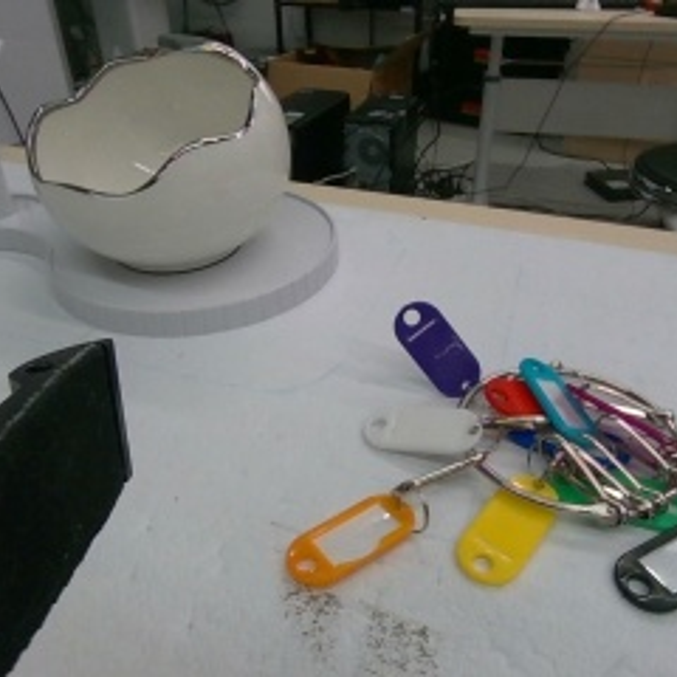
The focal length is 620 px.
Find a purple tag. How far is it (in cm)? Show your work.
Position in the image: (438, 345)
Endpoints: (418, 362), (456, 333)
Apparent size = √((456 − 418)² + (362 − 333)²) = 48 px
Physical size ≈ 2.0 cm
Distance = focal length × physical size / apparent size = 620 × 2.0 / 48 = 25.8 cm
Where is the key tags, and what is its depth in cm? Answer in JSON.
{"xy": [543, 452], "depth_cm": 23.4}
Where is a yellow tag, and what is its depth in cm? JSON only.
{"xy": [506, 534], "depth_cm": 20.7}
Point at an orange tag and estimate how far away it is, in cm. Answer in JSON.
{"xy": [354, 540], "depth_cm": 20.6}
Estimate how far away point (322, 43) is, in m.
3.069
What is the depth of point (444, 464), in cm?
23.6
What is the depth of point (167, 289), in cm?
31.8
